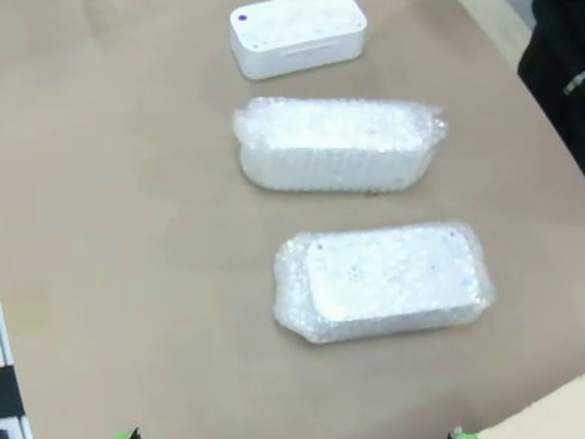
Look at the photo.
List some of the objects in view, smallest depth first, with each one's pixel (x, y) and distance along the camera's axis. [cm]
bubble-wrapped white box: [348, 285]; 40.6 cm
bubble-wrapped white box: [285, 144]; 42.0 cm

